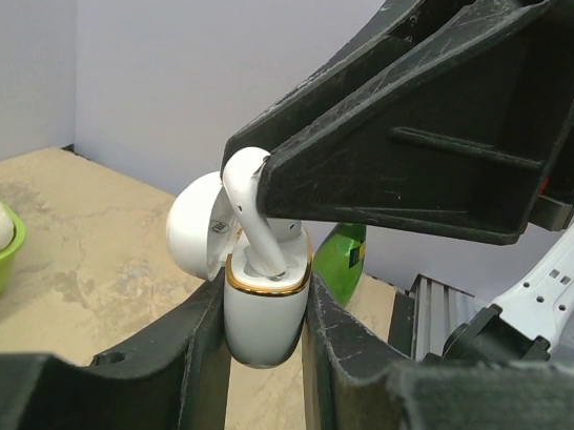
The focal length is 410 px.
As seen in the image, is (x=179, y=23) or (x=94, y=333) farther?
(x=179, y=23)

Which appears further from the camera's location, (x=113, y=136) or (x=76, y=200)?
(x=113, y=136)

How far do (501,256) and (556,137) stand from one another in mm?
616

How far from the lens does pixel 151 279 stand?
0.54 m

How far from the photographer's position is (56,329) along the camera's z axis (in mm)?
437

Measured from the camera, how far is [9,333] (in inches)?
16.45

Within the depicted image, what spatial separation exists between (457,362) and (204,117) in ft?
1.83

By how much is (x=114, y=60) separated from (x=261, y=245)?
0.78m

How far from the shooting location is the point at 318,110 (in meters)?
0.11

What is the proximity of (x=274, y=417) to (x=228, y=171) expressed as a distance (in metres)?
0.38

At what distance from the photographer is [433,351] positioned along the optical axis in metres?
0.55

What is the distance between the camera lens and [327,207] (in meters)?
0.10

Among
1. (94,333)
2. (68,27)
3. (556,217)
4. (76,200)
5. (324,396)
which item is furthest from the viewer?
(68,27)

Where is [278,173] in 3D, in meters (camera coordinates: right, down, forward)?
(-0.002, -0.009, 0.091)

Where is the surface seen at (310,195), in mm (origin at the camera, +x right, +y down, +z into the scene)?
(6, -5, 97)

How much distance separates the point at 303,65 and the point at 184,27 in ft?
0.71

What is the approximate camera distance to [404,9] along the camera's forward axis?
120mm

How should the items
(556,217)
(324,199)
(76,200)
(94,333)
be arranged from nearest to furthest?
(324,199), (556,217), (94,333), (76,200)

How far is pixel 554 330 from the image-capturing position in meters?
0.36

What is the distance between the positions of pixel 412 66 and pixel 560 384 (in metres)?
0.08

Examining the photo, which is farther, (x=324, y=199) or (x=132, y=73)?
(x=132, y=73)

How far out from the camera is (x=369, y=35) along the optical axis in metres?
0.12

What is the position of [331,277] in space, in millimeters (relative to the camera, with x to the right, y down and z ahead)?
(57, 79, 524)
